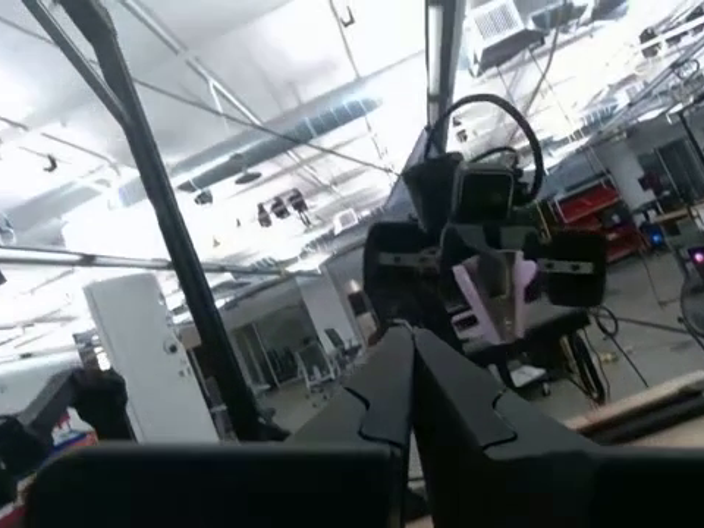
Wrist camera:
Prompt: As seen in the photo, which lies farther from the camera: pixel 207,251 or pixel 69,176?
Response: Pixel 207,251

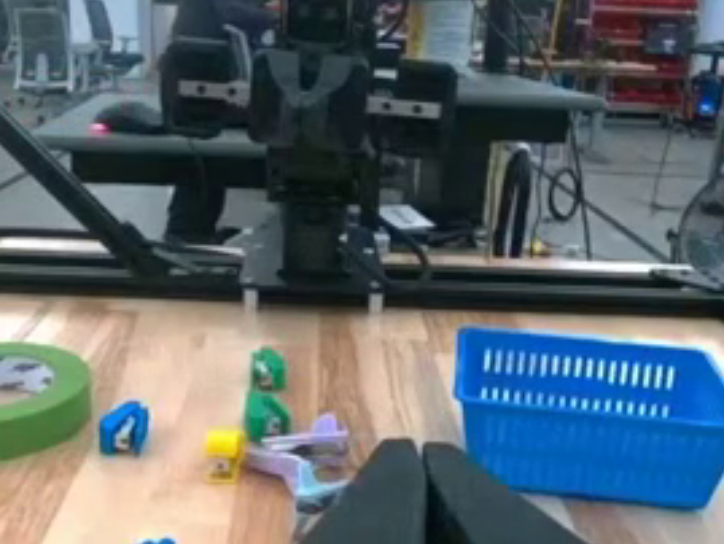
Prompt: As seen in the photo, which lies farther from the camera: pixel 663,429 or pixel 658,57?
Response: Pixel 658,57

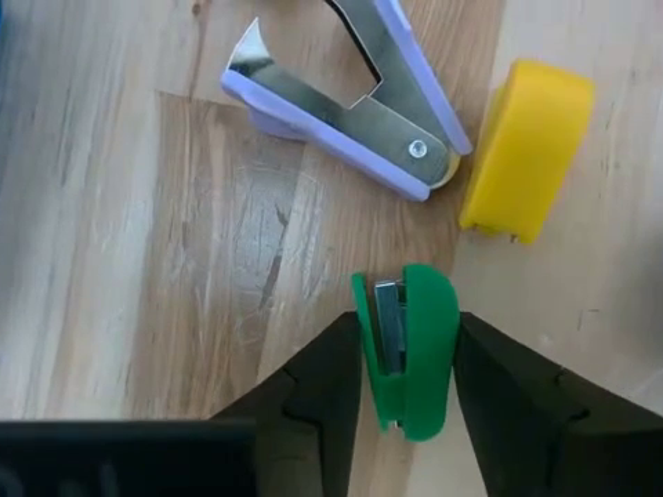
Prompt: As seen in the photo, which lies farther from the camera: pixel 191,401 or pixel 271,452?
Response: Pixel 191,401

